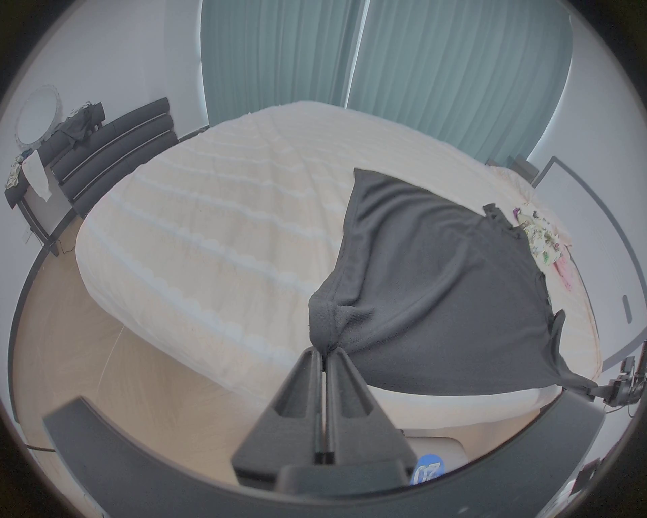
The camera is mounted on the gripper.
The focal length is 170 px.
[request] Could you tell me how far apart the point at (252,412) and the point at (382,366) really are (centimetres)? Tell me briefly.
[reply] The real-world distance between the point at (252,412) and the point at (382,366) is approximately 51cm.
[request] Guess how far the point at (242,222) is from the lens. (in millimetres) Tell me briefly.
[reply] Seen from the camera, the point at (242,222) lies at a depth of 236mm.
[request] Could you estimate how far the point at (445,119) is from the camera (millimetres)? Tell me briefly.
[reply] The point at (445,119) is at a depth of 1044mm.
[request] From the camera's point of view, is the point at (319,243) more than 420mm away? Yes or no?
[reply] No.
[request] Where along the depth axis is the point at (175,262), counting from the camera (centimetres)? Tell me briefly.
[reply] In camera coordinates, the point at (175,262) has a depth of 18cm.
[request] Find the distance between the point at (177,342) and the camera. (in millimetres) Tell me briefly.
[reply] The distance between the lens and the point at (177,342) is 148mm.
